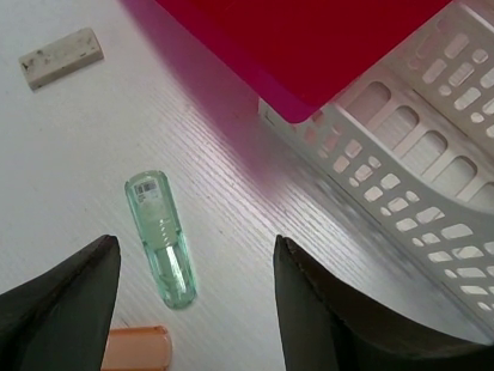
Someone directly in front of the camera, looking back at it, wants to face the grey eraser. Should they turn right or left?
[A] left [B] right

[B] right

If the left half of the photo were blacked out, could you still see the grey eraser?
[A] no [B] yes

[A] no

